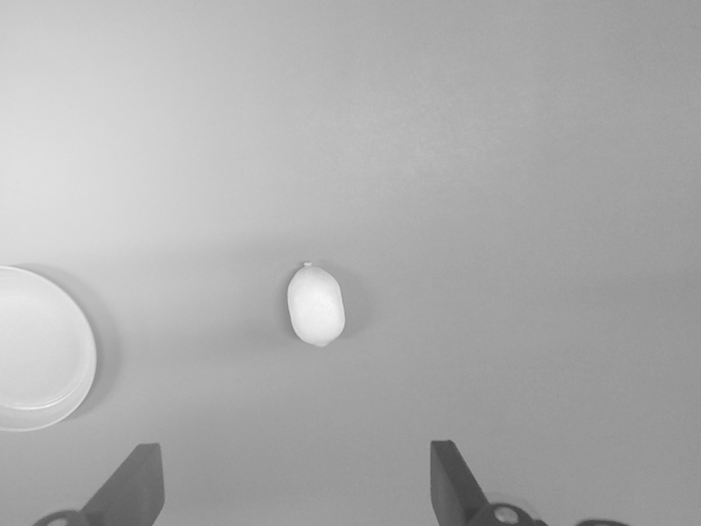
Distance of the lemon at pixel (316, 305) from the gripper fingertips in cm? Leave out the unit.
30.8
